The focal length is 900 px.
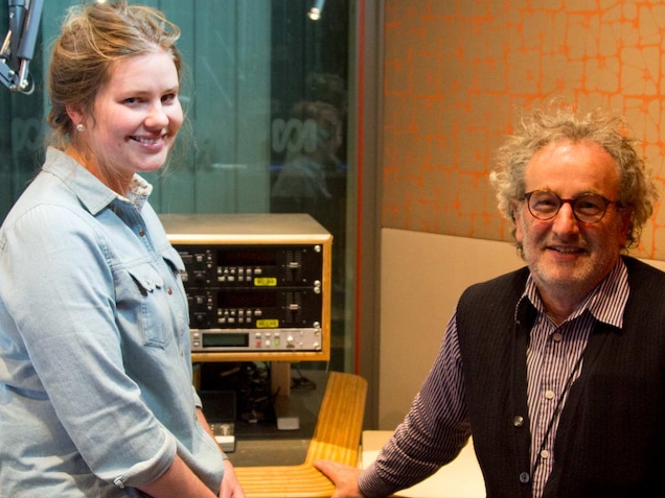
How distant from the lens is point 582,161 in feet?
4.80

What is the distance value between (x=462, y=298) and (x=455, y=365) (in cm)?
13

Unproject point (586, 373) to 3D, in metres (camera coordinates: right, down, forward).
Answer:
(0.40, 0.20, 1.43)

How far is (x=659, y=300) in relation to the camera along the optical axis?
1410 mm

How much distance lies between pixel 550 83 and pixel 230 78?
1153 millimetres

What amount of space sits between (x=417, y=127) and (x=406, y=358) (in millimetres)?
760

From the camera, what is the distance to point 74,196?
1308 millimetres

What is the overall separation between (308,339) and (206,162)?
1.20 meters

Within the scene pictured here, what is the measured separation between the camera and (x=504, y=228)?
2628 millimetres

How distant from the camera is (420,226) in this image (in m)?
2.88

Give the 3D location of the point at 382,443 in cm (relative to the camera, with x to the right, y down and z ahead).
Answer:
(13, 49, 228)

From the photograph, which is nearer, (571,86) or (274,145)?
(571,86)

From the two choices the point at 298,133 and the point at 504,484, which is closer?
the point at 504,484

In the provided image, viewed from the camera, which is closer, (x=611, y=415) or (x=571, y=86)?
(x=611, y=415)

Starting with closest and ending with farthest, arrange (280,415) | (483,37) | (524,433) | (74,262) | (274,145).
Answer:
(74,262) < (524,433) < (280,415) < (483,37) < (274,145)

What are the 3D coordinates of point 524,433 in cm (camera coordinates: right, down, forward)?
(31, 30, 146)

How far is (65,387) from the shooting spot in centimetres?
122

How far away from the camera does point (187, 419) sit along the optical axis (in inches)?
56.3

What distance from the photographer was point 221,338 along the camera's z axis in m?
2.13

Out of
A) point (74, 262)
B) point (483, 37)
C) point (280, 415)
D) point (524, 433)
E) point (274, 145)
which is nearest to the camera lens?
point (74, 262)

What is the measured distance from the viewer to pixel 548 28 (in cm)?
246

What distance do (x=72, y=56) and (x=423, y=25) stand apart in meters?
1.66

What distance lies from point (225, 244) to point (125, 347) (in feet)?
2.53
